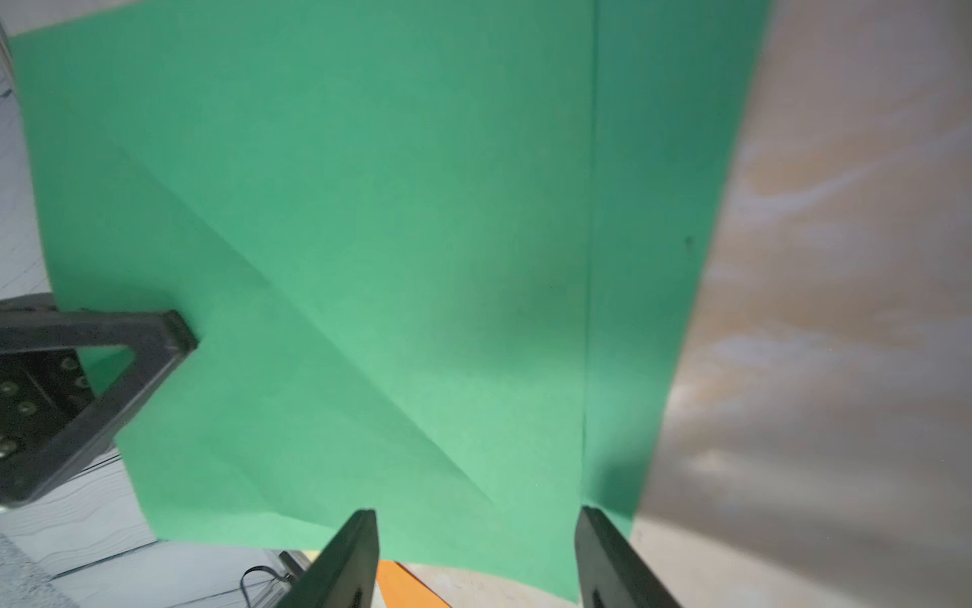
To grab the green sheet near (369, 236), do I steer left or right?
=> I'm going with left.
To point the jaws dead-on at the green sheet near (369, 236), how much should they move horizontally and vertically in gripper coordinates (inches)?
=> Shift 1.2 inches to the left and 2.6 inches up.
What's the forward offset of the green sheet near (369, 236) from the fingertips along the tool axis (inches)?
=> The green sheet near (369, 236): 1.2 inches.
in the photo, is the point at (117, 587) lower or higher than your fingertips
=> In the photo, the point at (117, 587) appears lower than the fingertips.
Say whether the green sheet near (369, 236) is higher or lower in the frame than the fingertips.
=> In the frame, the green sheet near (369, 236) appears higher than the fingertips.
